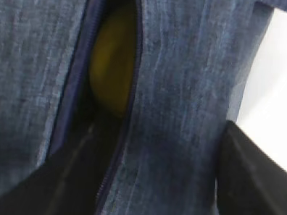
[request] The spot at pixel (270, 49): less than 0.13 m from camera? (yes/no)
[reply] no
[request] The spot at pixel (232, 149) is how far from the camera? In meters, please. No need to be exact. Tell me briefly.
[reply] In camera coordinates, the spot at pixel (232, 149) has a depth of 0.10 m.
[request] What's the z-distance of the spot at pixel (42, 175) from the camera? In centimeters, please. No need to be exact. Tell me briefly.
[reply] The spot at pixel (42, 175) is at a depth of 9 cm.
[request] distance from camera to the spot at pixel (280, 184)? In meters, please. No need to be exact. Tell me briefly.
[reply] The distance between the lens and the spot at pixel (280, 184) is 0.08 m.
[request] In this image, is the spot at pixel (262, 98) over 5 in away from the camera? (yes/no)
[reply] yes
